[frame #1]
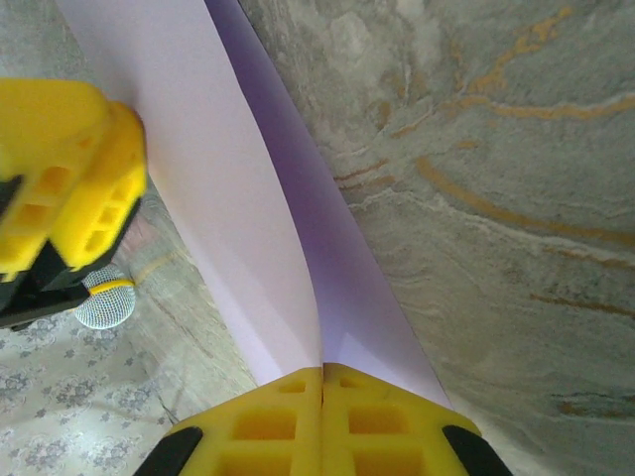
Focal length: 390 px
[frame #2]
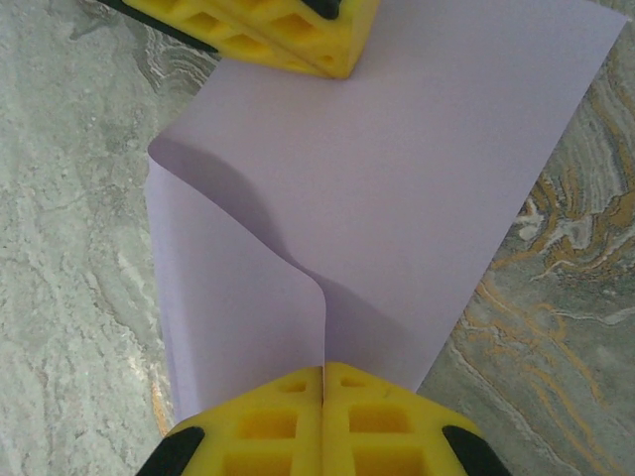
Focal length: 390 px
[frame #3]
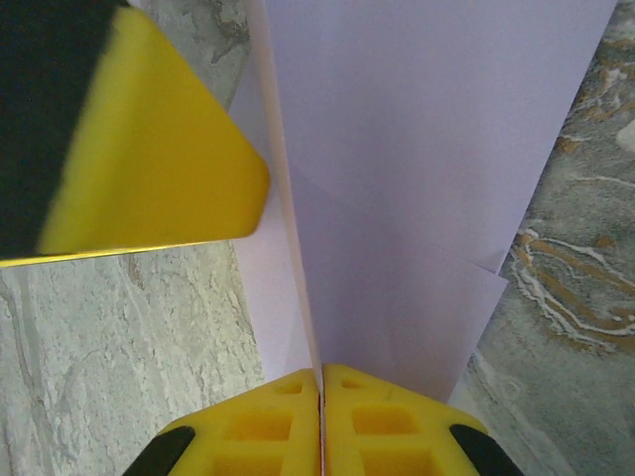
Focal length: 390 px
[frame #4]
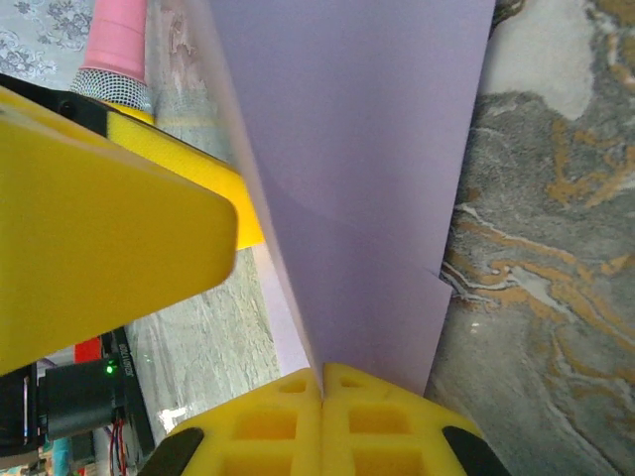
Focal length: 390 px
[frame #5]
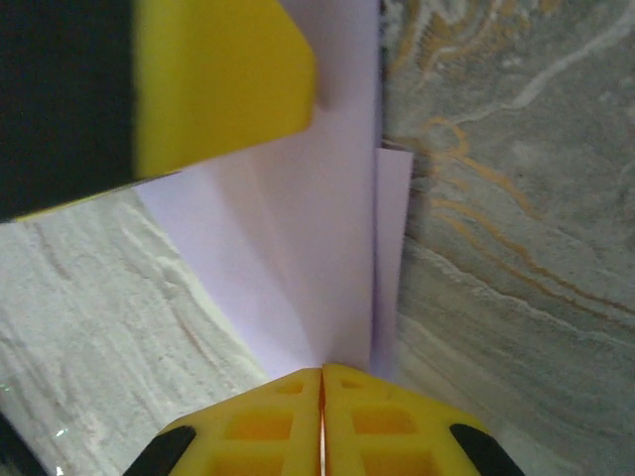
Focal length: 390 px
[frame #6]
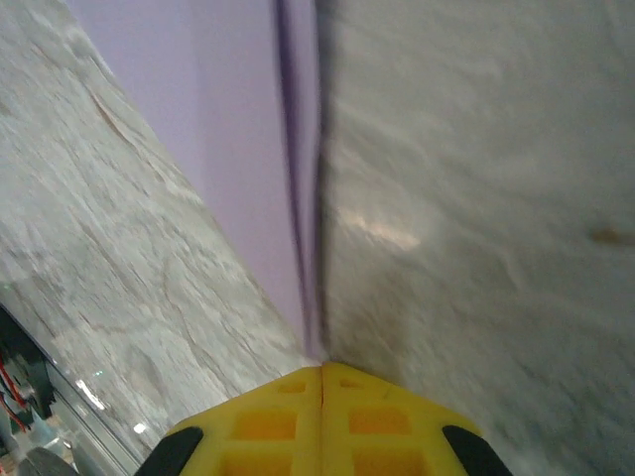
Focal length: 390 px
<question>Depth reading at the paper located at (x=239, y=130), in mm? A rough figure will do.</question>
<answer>It's about 85 mm away.</answer>
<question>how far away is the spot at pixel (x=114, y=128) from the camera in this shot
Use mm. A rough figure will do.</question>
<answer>Estimated at 118 mm.</answer>
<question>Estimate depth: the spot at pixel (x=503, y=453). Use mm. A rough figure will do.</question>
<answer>About 72 mm from the camera.</answer>
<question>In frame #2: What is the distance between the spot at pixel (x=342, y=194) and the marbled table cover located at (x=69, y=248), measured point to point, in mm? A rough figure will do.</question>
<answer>My estimate is 85 mm.</answer>
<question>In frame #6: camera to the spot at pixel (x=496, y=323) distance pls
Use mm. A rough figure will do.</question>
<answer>Estimated at 64 mm.</answer>
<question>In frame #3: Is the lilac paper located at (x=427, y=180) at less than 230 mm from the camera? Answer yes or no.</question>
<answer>Yes</answer>
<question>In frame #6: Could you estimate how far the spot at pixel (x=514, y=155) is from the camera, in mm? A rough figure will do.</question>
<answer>Roughly 55 mm.</answer>
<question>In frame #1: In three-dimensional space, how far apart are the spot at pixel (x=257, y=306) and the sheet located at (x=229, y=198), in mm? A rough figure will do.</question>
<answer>~43 mm</answer>
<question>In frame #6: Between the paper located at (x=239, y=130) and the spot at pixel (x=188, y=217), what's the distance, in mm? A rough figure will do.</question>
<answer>Straight line: 35 mm.</answer>
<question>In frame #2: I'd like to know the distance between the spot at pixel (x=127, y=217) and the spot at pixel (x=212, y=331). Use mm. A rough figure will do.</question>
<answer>Roughly 45 mm in a straight line.</answer>
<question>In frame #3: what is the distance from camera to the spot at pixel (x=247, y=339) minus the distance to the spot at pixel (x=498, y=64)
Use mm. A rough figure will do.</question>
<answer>by 33 mm</answer>
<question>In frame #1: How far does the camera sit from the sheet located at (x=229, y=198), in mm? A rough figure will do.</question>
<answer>Roughly 123 mm.</answer>
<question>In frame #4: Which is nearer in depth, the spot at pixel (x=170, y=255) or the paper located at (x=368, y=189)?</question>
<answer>Pretty sure it's the spot at pixel (x=170, y=255).</answer>
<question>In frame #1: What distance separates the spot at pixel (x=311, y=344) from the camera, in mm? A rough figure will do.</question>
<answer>That's 121 mm.</answer>
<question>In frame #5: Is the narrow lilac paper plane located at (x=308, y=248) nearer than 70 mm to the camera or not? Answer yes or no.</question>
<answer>No</answer>
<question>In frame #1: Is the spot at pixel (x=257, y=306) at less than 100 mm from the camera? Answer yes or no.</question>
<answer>No</answer>
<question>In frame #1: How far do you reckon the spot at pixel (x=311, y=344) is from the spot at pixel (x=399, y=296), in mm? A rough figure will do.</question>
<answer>About 44 mm.</answer>
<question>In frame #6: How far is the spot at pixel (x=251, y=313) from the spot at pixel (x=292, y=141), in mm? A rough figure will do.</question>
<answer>About 50 mm apart.</answer>
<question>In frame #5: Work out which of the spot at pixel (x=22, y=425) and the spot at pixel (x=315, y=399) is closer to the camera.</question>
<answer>The spot at pixel (x=315, y=399), by the look of it.</answer>
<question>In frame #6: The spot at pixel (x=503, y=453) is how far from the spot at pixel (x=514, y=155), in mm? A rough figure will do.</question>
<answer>~55 mm</answer>
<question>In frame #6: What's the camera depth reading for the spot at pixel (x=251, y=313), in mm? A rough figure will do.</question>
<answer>Approximately 105 mm.</answer>
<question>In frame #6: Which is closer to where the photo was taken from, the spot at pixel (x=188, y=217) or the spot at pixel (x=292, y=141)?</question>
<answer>Should be the spot at pixel (x=292, y=141).</answer>
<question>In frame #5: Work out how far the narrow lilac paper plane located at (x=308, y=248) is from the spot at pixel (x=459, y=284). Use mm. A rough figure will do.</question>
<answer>That's roughly 35 mm.</answer>
